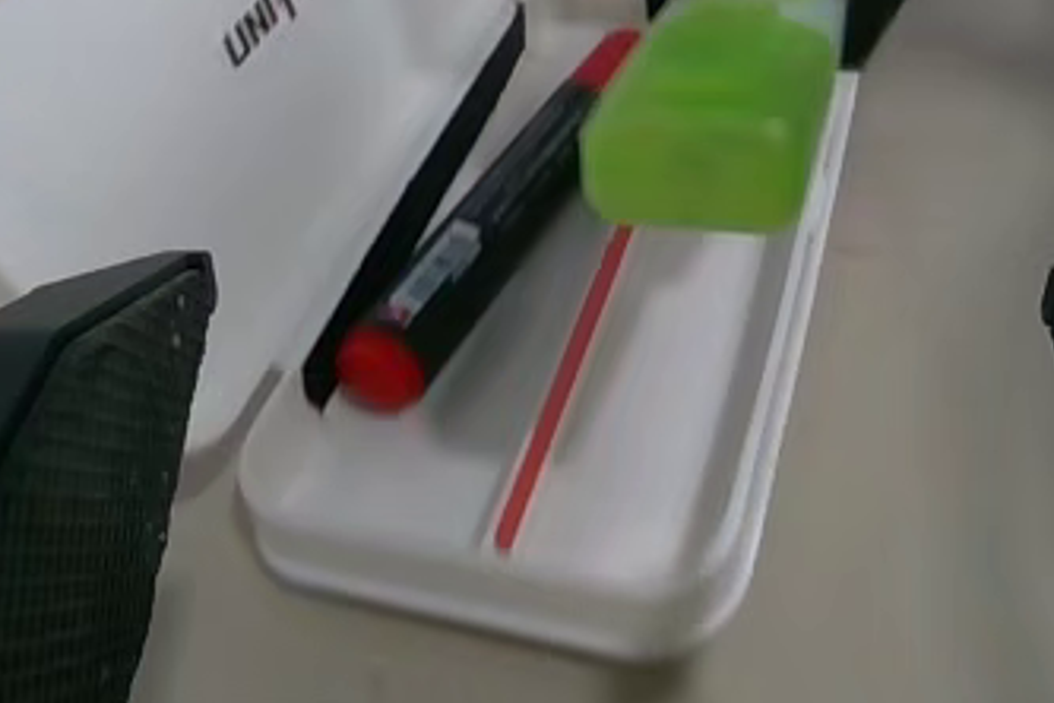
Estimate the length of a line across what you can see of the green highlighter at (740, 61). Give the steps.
Physical span ≈ 2.8 cm
Opposite edges: (643, 36), (833, 85)
Span in the image = √((833 − 643)² + (85 − 36)²) = 196 px
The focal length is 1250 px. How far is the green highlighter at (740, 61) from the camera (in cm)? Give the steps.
Distance from the camera = focal length × physical span ÷ span in the image = 1250 × 2.8 ÷ 196 = 17.9 cm
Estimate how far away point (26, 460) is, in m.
0.069
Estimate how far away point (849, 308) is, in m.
0.240
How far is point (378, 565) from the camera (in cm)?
19.5
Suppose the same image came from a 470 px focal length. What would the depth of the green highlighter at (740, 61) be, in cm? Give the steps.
Distance from the camera = focal length × physical span ÷ span in the image = 470 × 2.8 ÷ 196 = 6.7 cm
